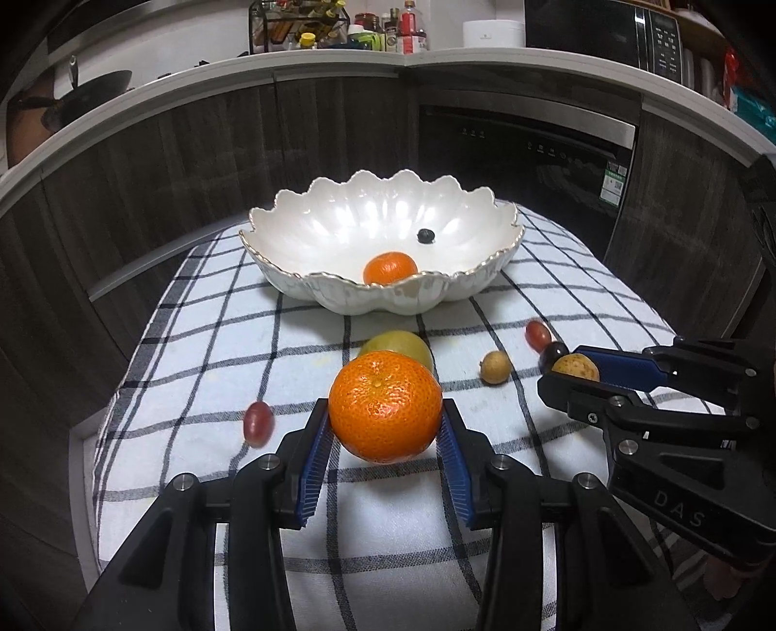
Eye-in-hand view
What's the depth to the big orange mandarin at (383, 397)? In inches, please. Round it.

It's 4 in away.

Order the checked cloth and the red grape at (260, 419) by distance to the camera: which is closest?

The checked cloth is the nearer one.

